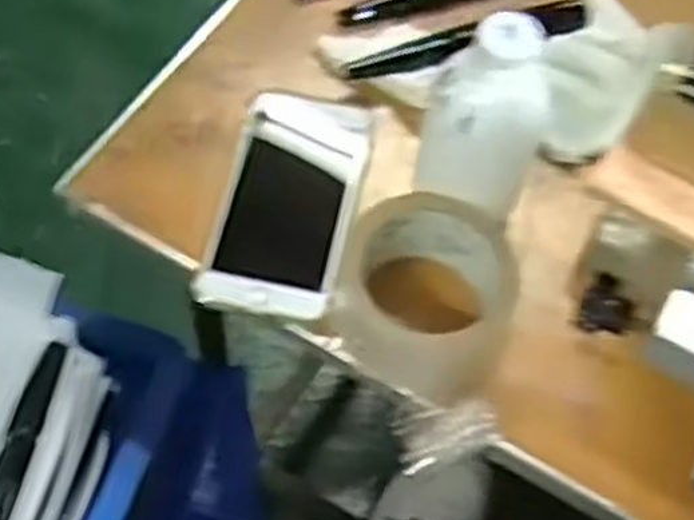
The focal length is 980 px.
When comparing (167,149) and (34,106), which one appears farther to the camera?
(34,106)

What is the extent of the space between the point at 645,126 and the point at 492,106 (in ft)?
0.545

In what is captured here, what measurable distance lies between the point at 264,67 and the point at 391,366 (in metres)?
0.236

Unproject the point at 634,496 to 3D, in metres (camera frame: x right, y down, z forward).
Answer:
(0.153, 0.126, 0.523)

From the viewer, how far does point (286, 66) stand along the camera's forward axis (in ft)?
2.159

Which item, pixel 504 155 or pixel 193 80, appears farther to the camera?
pixel 193 80

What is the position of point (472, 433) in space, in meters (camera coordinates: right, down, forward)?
(0.065, 0.090, 0.504)

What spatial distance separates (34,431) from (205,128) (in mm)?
219

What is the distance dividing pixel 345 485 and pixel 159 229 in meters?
0.650

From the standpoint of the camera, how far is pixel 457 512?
0.968 metres

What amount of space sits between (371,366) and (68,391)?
179 mm

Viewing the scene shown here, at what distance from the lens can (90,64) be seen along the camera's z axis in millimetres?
1436

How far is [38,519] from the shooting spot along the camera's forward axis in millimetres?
544

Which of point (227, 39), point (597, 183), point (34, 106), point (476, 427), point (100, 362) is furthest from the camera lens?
point (34, 106)

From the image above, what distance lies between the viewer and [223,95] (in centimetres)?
64.2

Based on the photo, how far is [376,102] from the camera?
0.649 m

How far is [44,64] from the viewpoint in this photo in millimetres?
1431

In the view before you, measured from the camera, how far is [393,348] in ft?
1.759

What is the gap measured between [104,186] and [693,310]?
390 mm

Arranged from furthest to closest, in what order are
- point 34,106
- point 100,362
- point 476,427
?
point 34,106 → point 100,362 → point 476,427

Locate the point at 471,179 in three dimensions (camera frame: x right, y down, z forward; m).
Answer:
(0.066, -0.042, 0.525)

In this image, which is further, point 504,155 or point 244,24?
point 244,24

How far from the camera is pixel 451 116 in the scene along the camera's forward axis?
513mm
